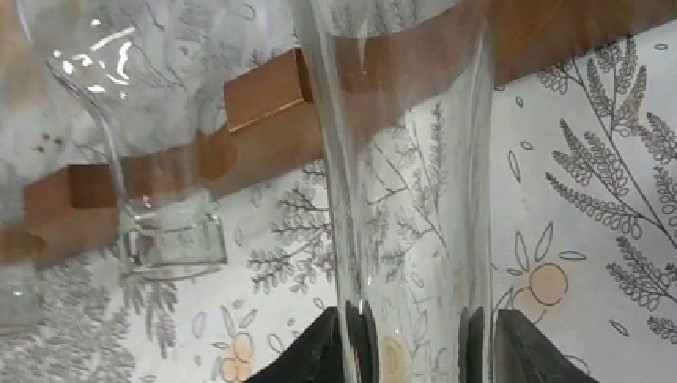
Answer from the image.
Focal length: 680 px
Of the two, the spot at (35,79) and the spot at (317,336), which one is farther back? the spot at (35,79)
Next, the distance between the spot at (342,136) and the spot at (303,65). 55 millimeters
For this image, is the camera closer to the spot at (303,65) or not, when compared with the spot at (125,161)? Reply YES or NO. YES
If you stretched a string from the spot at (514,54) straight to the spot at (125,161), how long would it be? 120 millimeters
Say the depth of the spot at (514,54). 164 millimeters
